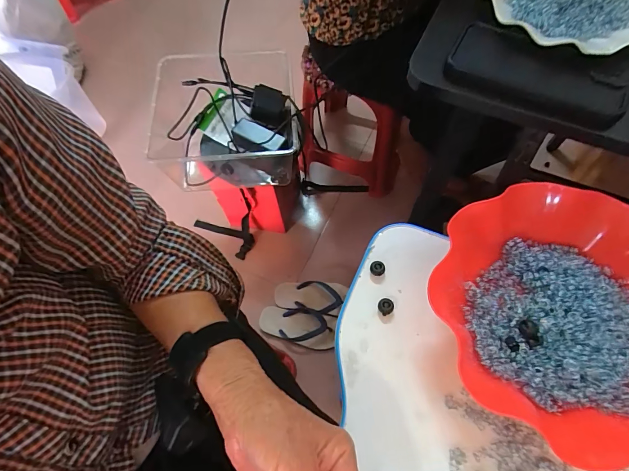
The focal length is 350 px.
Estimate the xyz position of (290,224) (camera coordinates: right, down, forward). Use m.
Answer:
(-0.081, -0.039, 1.163)

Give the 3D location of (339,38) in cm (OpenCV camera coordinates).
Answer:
(4.8, -38.1, 66.6)

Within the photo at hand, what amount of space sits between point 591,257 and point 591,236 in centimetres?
2.2

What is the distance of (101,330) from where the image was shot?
321 mm

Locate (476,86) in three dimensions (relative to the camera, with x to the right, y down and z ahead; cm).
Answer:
(16.3, -15.0, 34.7)

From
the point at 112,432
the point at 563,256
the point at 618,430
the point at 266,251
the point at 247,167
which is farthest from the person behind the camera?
the point at 266,251

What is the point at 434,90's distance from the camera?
35.5 centimetres

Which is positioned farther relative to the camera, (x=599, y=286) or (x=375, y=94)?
(x=375, y=94)

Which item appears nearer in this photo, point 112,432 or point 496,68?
point 112,432

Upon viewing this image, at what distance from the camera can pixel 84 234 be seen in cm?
26.9

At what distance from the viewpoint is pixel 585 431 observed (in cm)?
26.8

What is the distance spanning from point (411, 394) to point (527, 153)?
35.1 cm

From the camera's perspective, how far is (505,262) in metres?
0.354

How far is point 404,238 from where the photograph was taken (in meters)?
0.385

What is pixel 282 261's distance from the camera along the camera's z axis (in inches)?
43.48

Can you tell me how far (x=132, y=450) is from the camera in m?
0.338

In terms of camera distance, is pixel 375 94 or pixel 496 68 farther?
pixel 375 94

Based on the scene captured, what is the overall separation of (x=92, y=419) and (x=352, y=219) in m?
0.920

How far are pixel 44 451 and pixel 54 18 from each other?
1612 mm

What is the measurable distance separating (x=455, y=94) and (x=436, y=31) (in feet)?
0.275

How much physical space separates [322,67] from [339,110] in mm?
562

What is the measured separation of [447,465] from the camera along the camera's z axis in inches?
11.41

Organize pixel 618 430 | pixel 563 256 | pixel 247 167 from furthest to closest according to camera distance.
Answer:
1. pixel 247 167
2. pixel 563 256
3. pixel 618 430
